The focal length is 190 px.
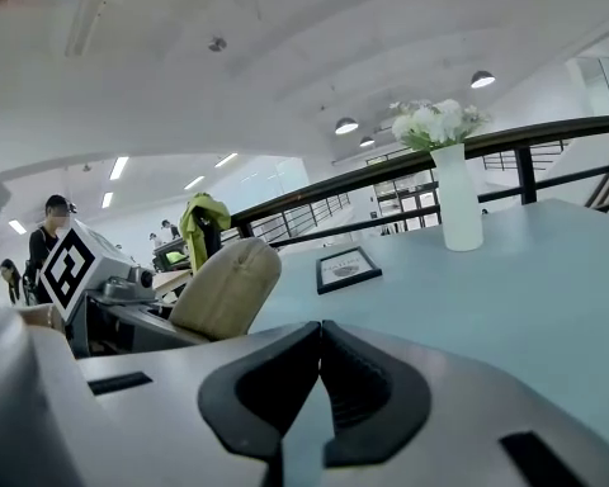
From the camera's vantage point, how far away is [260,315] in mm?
434

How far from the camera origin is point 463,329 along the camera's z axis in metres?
0.196

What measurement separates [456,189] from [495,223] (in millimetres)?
228

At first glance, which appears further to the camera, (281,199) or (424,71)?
(424,71)

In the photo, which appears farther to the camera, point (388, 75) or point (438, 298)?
point (388, 75)

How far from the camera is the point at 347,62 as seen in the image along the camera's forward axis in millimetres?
2713

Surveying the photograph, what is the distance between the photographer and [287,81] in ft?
9.901

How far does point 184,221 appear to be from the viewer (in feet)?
3.115

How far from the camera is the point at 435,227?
54.0cm

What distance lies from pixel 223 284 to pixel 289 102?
4704 mm

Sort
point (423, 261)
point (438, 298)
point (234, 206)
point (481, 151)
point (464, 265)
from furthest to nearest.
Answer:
point (234, 206)
point (481, 151)
point (423, 261)
point (464, 265)
point (438, 298)

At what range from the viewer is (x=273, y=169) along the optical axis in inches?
206.48

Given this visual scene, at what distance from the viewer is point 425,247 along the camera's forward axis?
44.5 centimetres

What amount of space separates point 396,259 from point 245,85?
3987mm

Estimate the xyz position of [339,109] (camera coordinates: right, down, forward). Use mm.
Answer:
(796, -3254, 3965)

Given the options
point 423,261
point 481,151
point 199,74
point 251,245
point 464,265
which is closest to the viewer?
point 251,245

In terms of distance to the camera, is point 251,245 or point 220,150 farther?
point 220,150

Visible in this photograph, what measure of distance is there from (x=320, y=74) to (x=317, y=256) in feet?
13.369

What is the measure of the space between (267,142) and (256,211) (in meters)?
3.433

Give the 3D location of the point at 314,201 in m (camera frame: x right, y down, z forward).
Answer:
(0.043, -0.198, 0.878)

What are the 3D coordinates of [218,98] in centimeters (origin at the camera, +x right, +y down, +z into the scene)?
(-147.0, -233.3, 253.7)

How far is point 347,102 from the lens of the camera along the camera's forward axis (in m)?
3.734

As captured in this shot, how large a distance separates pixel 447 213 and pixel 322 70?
412.0cm
